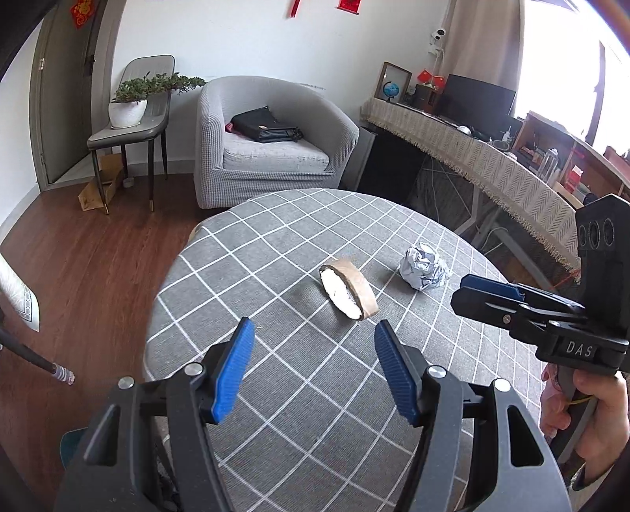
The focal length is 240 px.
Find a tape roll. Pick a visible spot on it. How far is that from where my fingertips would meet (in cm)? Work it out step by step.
Where the fingertips would meet: at (312, 324), depth ~ 13.1 cm
Tape roll: at (349, 288), depth ~ 18.5 cm
Forward = object depth - fingertip depth = 18.5 - 13.1 = 5.4 cm
Right of the fingertips ~ 2.8 cm
Down from the fingertips ~ -1.4 cm
Straight-line distance = sqrt(forward**2 + right**2 + down**2) = sqrt(5.4**2 + 2.8**2 + (-1.4)**2) = 6.2 cm
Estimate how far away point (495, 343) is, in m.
0.211
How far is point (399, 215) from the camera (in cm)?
37.9
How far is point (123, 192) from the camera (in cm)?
110.7
